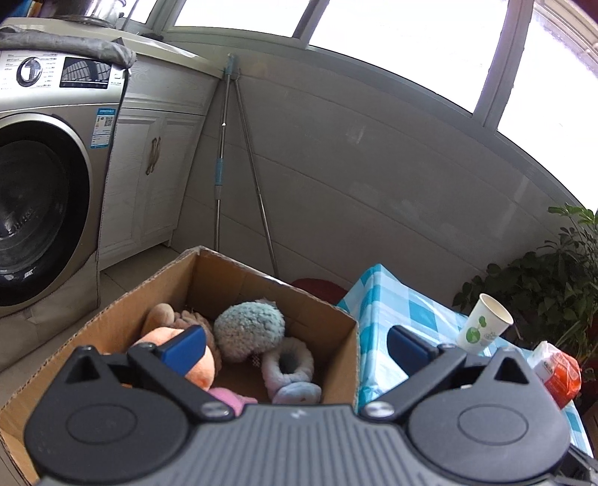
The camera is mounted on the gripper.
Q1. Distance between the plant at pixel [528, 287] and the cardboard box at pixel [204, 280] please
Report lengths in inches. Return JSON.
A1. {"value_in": 37.9}

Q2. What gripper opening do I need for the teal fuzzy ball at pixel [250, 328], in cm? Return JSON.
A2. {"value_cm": 7.7}

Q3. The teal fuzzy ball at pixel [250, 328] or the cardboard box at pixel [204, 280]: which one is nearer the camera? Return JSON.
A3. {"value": "teal fuzzy ball"}

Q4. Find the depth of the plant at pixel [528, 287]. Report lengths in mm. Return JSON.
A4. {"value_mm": 693}

